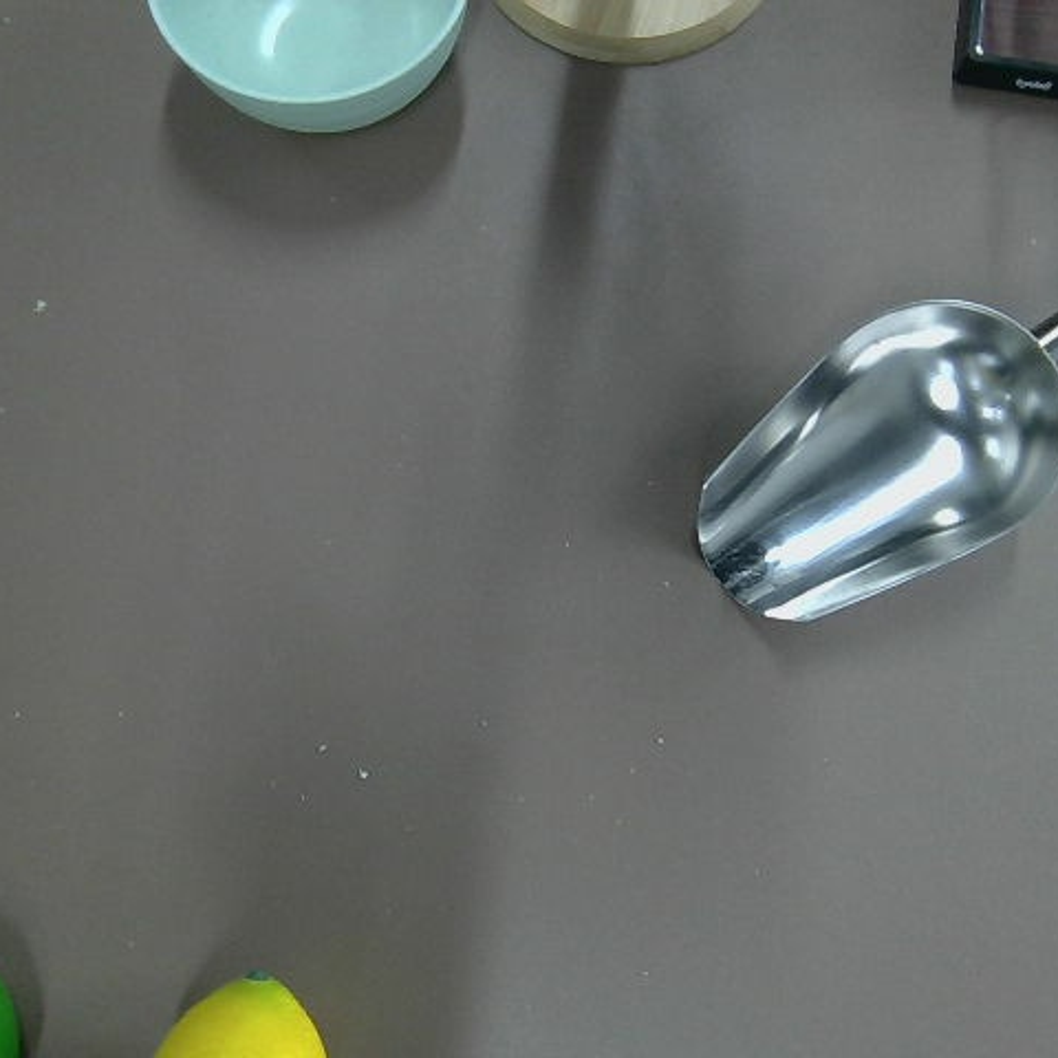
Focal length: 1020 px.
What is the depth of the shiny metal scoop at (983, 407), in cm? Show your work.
Real size ~ 8.9 cm
Edge pixels: (930, 301), (1034, 508)
Apparent size = sqrt((1034 - 930)**2 + (508 - 301)**2) = 232 px
Distance = focal length * real size / apparent size = 1020 * 8.9 / 232 = 39.1 cm
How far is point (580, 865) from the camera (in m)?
0.395
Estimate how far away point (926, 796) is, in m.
0.400
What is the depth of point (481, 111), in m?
0.462
